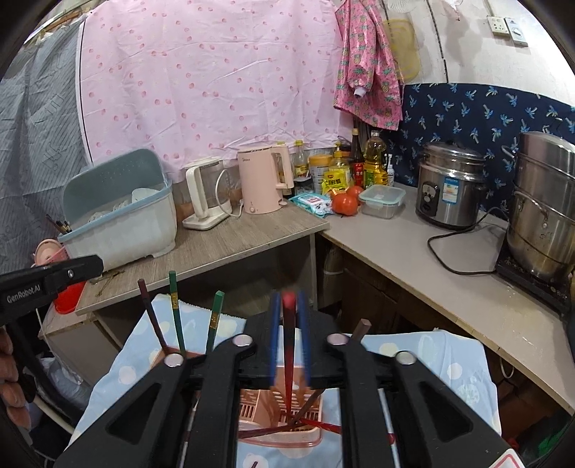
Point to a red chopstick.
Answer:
(288, 356)

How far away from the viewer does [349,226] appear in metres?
0.687

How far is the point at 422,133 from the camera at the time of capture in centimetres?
79.2

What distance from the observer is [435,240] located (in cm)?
55.7

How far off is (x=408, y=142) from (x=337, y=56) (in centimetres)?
55.7

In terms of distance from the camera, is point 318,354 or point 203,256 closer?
point 318,354

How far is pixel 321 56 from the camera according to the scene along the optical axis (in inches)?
31.24

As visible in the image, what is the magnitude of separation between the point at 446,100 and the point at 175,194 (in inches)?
45.73

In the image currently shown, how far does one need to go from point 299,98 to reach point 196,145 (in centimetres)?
50.6

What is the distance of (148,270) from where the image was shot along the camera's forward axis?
53.0 cm

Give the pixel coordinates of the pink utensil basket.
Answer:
(280,436)

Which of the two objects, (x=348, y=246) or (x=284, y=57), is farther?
(x=284, y=57)

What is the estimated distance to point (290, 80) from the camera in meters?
0.795

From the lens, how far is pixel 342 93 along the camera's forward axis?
2.598 ft

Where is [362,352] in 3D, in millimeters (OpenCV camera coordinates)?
(25, 38, 67)

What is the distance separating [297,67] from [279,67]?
0.098 meters

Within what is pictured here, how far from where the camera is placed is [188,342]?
0.379m

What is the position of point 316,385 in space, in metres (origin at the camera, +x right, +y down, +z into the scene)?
(0.009, 0.047, 0.062)

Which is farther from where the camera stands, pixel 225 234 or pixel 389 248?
pixel 225 234
